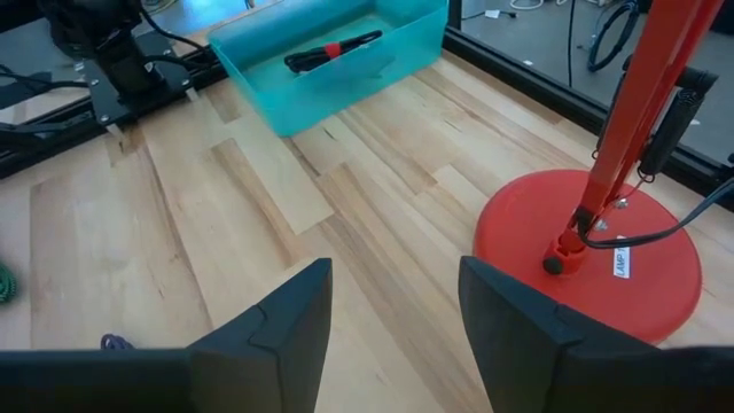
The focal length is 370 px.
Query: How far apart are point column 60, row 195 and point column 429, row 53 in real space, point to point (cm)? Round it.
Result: Roughly 46 cm in a straight line.
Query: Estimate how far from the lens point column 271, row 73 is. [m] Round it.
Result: Depth: 0.50 m.
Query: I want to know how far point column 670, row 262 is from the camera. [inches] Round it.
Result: 10 in, roughly.
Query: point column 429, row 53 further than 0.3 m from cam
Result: Yes
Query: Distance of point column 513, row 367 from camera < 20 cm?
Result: Yes
